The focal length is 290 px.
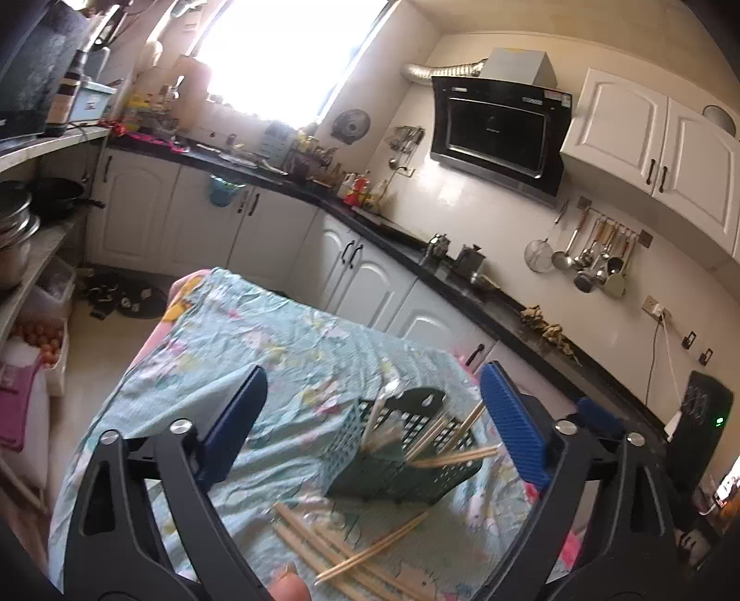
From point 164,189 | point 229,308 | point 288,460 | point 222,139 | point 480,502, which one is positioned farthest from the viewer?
point 222,139

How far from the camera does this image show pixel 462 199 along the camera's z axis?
1.57 m

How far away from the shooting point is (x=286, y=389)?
42.6 centimetres

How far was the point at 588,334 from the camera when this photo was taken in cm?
100.9

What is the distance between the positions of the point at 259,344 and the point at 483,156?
1479 millimetres

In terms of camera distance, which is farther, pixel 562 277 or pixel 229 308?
pixel 562 277

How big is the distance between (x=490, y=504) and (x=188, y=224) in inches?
60.51

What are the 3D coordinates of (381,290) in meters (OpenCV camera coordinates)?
(0.050, -0.019, 1.191)

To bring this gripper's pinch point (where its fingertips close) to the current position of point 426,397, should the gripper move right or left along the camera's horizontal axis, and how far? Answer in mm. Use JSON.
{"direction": "right", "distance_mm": 70}

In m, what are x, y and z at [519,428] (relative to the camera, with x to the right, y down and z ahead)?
(0.052, 0.047, 0.082)

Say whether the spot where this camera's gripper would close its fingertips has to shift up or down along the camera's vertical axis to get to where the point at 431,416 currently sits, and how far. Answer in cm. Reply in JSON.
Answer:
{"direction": "down", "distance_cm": 12.5}

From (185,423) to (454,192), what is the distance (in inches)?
69.89

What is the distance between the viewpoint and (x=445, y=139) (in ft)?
5.05

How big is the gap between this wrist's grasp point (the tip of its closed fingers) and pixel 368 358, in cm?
50.5

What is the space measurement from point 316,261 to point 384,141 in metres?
1.25

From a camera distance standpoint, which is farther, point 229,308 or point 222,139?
point 222,139

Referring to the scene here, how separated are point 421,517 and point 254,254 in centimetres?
149.3

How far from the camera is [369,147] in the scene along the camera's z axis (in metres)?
2.08

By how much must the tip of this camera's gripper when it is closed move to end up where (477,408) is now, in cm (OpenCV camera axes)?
(14.6, 12.0, 21.4)

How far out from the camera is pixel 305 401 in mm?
419

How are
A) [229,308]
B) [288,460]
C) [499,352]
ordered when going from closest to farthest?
[288,460] → [229,308] → [499,352]

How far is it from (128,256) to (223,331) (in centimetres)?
112.9

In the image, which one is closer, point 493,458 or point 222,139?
point 493,458

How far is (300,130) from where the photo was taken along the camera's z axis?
1.73m

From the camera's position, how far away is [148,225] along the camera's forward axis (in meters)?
1.04

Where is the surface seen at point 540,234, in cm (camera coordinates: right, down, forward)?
(85.2, -30.0, 122.0)

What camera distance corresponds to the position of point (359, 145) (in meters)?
2.02
